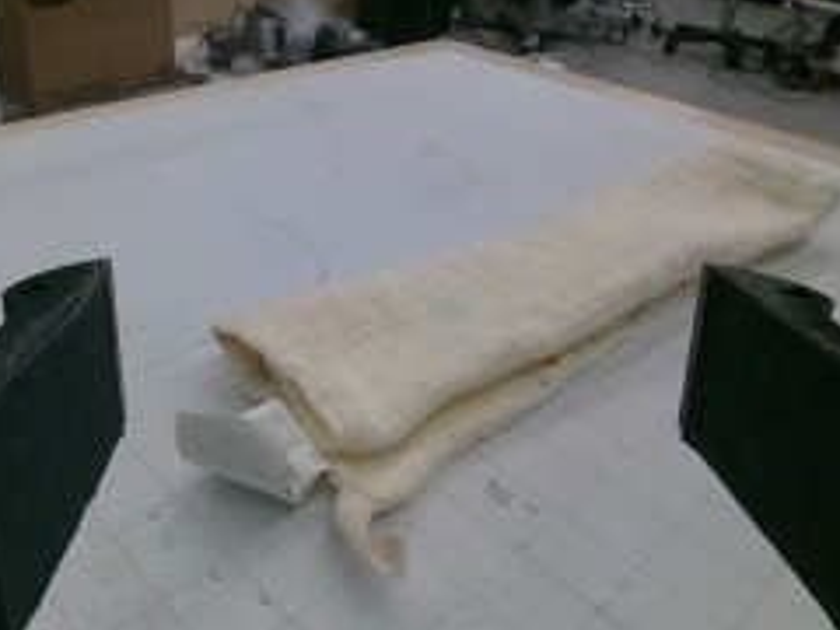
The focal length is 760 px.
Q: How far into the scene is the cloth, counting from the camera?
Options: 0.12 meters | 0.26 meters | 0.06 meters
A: 0.26 meters
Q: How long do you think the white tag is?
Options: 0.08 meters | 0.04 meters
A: 0.04 meters
